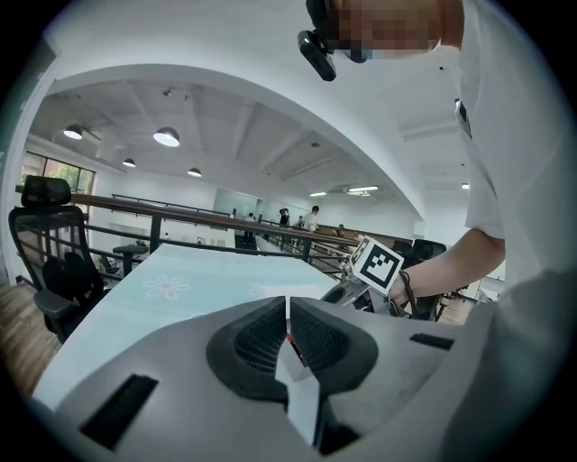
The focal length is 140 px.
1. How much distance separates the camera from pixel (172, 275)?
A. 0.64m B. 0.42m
B. 0.42m
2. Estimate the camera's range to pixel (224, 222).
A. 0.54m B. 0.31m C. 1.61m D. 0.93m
D. 0.93m
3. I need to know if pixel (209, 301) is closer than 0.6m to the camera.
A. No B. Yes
B. Yes
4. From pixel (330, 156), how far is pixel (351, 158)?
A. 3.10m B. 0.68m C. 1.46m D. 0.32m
B. 0.68m
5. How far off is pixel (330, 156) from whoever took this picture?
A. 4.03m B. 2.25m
A. 4.03m
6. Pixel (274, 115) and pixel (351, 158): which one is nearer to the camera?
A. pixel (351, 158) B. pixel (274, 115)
B. pixel (274, 115)
